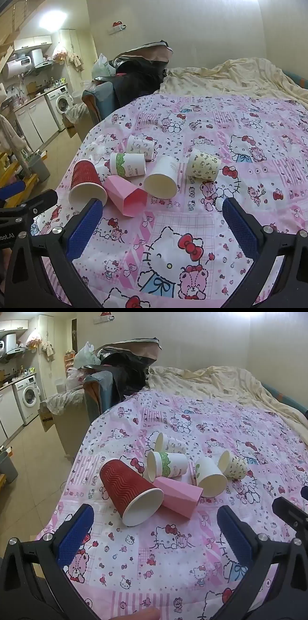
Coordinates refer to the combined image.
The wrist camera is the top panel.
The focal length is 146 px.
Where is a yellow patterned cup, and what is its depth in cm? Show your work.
Pixel: (204, 167)
Edges: (188, 161), (219, 170)
Size in pixels = √((219 − 188)² + (170 − 161)²) = 32 px
Physical size ≈ 7.2 cm
Depth = focal length × physical size / size in pixels = 146 × 7.2 / 32 = 32.9 cm
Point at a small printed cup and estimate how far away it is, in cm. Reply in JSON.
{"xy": [141, 146], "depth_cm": 39.3}
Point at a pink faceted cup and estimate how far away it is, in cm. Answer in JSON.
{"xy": [125, 197], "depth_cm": 25.7}
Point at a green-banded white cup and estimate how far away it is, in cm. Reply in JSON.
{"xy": [127, 164], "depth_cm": 34.2}
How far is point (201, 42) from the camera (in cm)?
117.5
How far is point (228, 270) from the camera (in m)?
0.162
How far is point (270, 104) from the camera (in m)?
0.653
